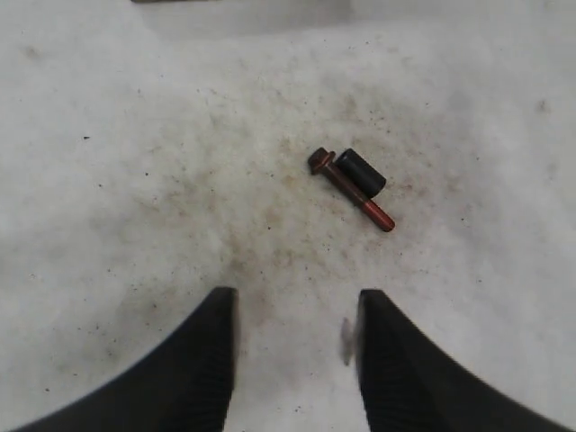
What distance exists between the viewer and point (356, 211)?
29.7 centimetres

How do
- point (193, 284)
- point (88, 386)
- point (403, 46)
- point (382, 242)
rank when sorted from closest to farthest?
point (88, 386), point (193, 284), point (382, 242), point (403, 46)

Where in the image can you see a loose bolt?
(353, 193)

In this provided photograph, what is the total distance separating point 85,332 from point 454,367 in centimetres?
18.4

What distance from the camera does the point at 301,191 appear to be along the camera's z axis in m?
0.283

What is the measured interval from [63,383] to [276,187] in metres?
0.150

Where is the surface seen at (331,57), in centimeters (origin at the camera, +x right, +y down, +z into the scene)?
(3.1, -10.2, 32.7)

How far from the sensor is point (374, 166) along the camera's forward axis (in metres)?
0.315

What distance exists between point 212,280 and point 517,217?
10.06 inches

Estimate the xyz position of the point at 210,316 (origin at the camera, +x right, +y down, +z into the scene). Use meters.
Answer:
(-0.017, 0.026, 0.098)

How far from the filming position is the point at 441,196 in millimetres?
333

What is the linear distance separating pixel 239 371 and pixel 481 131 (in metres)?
0.273

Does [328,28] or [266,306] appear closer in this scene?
[266,306]

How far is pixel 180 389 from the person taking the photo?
0.071m

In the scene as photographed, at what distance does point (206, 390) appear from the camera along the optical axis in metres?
0.086

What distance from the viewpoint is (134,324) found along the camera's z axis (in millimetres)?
221

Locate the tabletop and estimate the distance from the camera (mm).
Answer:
[117,180], 237 mm

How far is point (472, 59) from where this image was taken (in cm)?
39.5

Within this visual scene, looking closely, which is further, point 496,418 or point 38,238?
point 38,238
